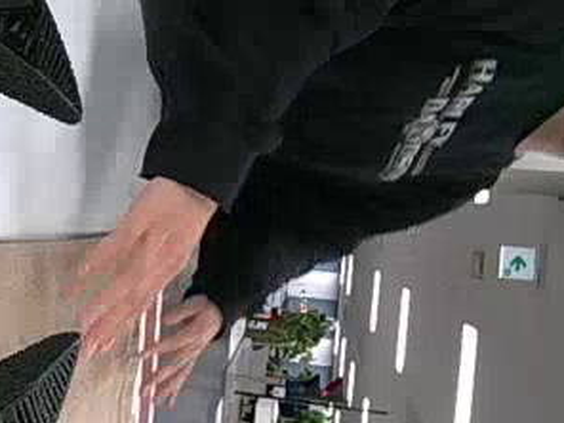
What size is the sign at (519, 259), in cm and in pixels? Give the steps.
Physical size ≈ 23.8 cm
Opposite edges: (519, 246), (519, 281)
Size in pixels = 281 - 246 = 35 px
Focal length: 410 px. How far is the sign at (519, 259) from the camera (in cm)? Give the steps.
Depth = focal length · physical size / size in pixels = 410 · 23.8 / 35 = 278.8 cm
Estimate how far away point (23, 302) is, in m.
0.35
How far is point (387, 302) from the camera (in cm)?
780.1
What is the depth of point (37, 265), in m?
0.36
